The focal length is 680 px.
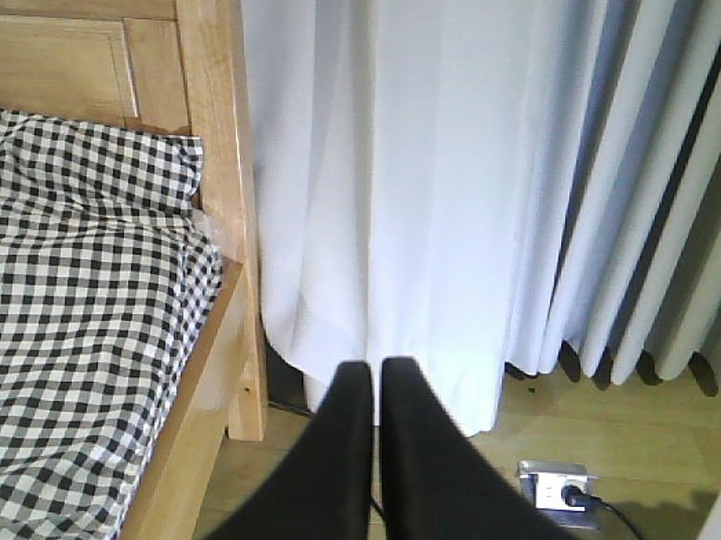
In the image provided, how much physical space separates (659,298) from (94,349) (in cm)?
96.2

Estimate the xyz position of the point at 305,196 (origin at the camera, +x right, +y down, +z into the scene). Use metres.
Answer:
(-0.083, -0.111, 1.027)

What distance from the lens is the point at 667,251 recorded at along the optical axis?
1.157 m

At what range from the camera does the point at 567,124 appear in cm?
103.7

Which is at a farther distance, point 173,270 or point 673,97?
point 673,97

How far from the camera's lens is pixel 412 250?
1.031 metres

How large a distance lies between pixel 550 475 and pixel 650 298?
359mm

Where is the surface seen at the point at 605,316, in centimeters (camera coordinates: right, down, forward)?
(45.6, 8.6, 127.3)

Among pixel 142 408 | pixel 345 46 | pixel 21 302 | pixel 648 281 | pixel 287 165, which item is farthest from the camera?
pixel 648 281

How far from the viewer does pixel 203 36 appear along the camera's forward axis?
0.807 meters

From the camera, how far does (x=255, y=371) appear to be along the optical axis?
114.0 cm

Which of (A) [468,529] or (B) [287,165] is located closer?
(A) [468,529]

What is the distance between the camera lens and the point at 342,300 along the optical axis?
1070mm

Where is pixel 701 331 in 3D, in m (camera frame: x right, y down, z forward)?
(0.638, 0.114, 1.285)

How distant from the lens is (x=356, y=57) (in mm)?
889

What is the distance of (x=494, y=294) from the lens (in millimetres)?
1076

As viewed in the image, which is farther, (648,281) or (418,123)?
(648,281)

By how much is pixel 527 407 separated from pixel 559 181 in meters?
0.481

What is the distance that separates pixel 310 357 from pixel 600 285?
0.558 meters

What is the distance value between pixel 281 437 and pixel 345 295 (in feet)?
1.137

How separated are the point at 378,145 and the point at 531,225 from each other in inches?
13.42

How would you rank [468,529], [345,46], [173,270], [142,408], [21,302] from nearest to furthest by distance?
[468,529], [142,408], [21,302], [173,270], [345,46]

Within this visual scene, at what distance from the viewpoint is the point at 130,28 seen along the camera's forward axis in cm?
81.5
